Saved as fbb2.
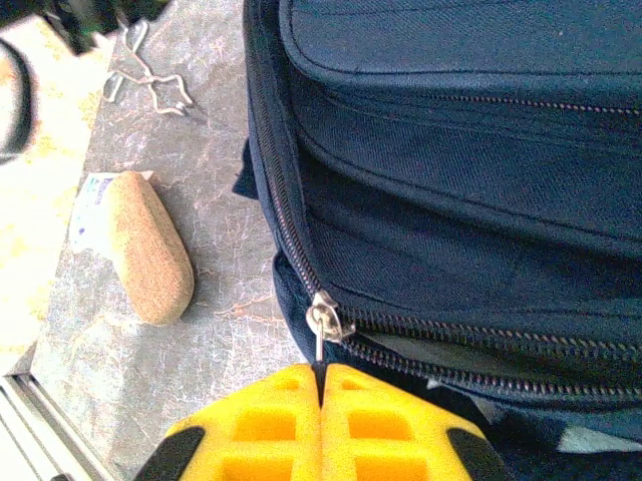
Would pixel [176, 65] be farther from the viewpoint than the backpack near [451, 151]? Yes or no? yes
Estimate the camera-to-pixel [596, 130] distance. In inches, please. 5.1 inches
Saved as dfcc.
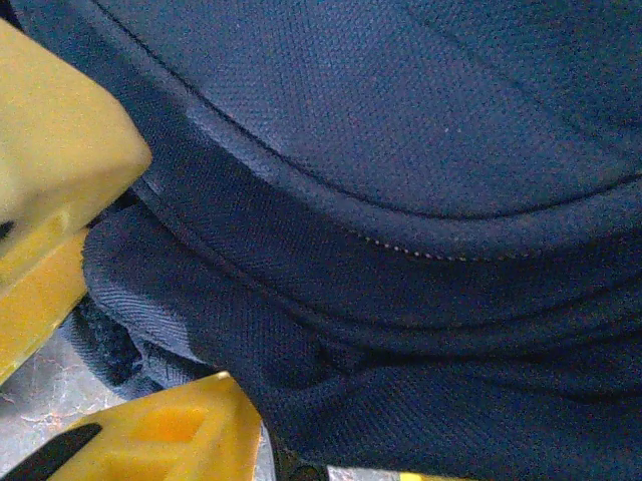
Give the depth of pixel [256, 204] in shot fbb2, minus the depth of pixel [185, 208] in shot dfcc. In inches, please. 8.6 inches
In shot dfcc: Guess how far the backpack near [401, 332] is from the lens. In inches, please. 2.9 inches
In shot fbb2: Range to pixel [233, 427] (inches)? 2.5 inches
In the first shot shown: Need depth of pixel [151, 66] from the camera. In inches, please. 16.8 inches
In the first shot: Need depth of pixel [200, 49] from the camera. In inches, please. 14.9 inches
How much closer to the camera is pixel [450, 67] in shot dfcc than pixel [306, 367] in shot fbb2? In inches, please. 0.9 inches
